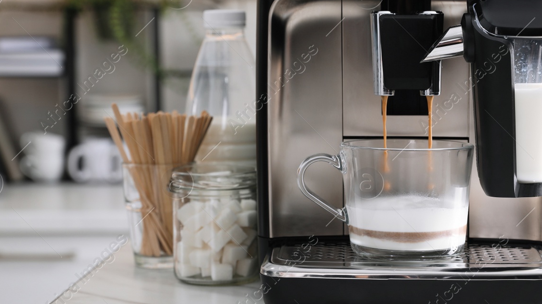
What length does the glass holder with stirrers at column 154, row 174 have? It's about 14.3 cm long.
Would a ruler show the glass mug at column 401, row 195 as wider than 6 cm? Yes.
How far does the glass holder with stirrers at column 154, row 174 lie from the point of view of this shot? Somewhere near 82.6 cm.
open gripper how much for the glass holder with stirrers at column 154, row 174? It measures about 6.5 cm.
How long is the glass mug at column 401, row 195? Somewhere around 13.2 cm.
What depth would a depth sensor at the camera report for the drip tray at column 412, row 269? 68.4 cm from the camera.
